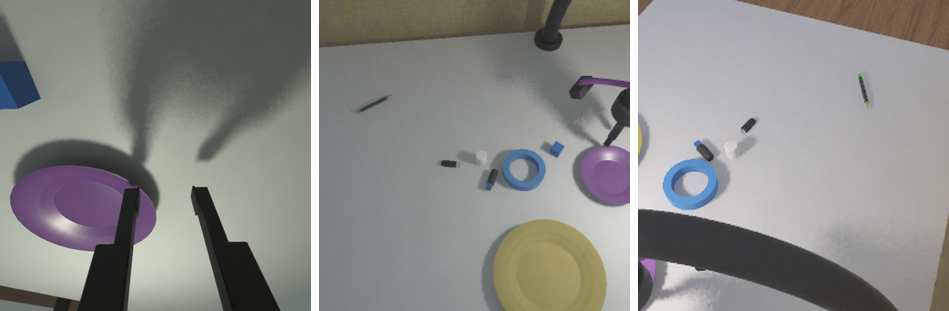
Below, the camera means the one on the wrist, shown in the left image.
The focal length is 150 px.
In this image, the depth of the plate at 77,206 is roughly 200 mm.
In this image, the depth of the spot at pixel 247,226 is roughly 247 mm.
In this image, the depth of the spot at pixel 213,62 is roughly 118 mm.
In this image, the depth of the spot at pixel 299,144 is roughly 162 mm.
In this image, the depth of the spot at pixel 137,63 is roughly 116 mm.
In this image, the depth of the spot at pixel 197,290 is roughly 417 mm.
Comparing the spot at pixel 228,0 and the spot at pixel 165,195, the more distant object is the spot at pixel 165,195.
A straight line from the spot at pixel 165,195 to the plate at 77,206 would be 115 mm long.
